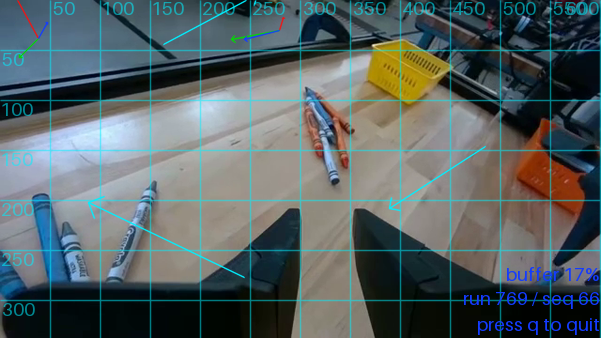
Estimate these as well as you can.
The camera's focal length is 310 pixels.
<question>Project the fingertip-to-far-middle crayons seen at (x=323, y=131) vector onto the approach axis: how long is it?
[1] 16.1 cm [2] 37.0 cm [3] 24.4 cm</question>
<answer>3</answer>
